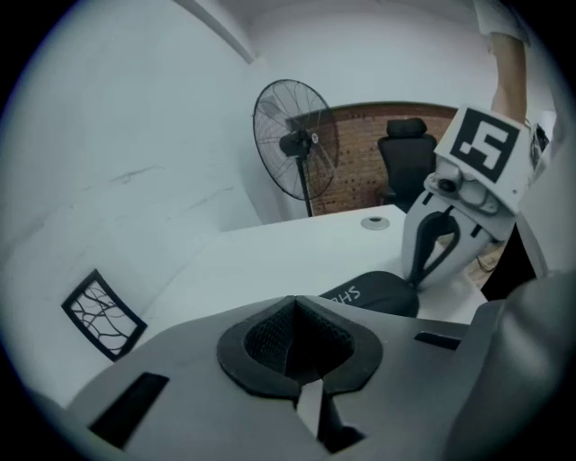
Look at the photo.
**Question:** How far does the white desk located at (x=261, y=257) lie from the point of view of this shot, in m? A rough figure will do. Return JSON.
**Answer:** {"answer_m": 0.28}

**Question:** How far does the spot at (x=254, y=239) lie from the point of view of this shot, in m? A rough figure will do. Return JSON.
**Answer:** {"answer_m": 0.37}

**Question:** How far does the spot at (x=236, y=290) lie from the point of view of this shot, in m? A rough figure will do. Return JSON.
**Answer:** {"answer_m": 0.22}

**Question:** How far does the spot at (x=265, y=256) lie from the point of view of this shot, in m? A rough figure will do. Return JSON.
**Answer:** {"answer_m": 0.29}

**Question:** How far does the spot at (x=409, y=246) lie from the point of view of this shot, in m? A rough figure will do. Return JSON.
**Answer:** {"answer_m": 0.13}

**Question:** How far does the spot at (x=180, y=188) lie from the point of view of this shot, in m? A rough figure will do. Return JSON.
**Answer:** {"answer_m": 0.34}

